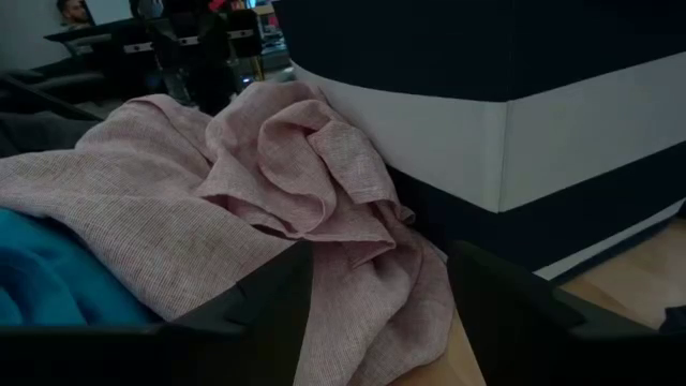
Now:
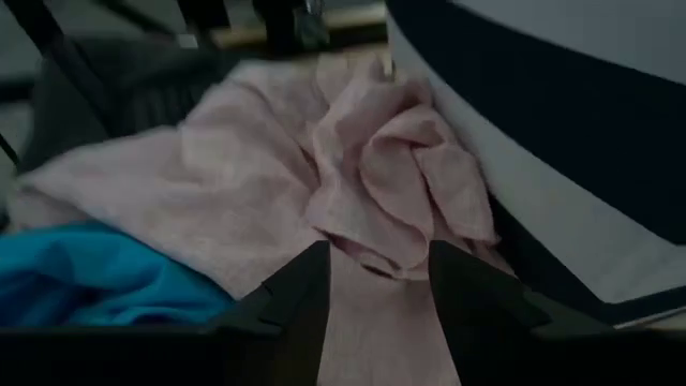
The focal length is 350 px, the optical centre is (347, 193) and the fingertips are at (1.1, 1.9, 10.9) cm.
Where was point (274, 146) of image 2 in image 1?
[172, 152]
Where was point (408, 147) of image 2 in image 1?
[302, 134]
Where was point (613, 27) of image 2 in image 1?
out of view
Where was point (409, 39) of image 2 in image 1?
[305, 67]
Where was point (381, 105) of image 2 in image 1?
[271, 102]
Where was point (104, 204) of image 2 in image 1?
out of view
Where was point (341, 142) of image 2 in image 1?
[232, 131]
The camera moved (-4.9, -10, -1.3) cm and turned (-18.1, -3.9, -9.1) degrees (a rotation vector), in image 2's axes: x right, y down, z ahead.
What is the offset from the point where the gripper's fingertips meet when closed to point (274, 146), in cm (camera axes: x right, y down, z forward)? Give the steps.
Match in image 1: (172, 152)
Lens distortion: small
Corrected for the turn = (172, 152) rotated by (18.1, 3.9, 9.1) degrees = (203, 7)
Parallax in y = 7 - 146 = -139 px
Pixels from centre = 7 - 193 = -186 px
Depth = (focal length · move down - pixels from centre · move ahead) / parallax = (350 · (-10) - (-186) · (-1.3)) / (-139) = (-3500 - 241.8) / (-139) = -3741.8 / (-139) = 26.9 cm
Right of the camera = (x - centre x) · depth / focal length = (274 - 347) · 26.9 / 350 = -5.6 cm
Down from the camera = (y - centre y) · depth / focal length = (146 - 193) · 26.9 / 350 = -3.6 cm
From the fingertips = (right, down, depth) - fingertips = (-5.6, -3.6, 26.9) - (1.1, 1.9, 10.9) = (-6.7, -5.5, 16.0) cm
Between the fingers? no
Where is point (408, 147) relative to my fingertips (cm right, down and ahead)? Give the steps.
Match in image 1: (302, 134)
Lens distortion: small
Corrected for the turn = (302, 134) rotated by (18.1, 3.9, 9.1) degrees = (343, 5)
Parallax in y = 5 - 147 = -142 px
Pixels from centre = 5 - 193 = -188 px
Depth = (focal length · move down - pixels from centre · move ahead) / parallax = (350 · (-10) - (-188) · (-1.3)) / (-142) = (-3500 - 244.4) / (-142) = -3744.4 / (-142) = 26.4 cm
Right of the camera = (x - centre x) · depth / focal length = (408 - 347) · 26.4 / 350 = 4.6 cm
Down from the camera = (y - centre y) · depth / focal length = (147 - 193) · 26.4 / 350 = -3.5 cm
From the fingertips = (right, down, depth) - fingertips = (4.6, -3.5, 26.4) - (1.1, 1.9, 10.9) = (3.5, -5.4, 15.5) cm
Between the fingers? no
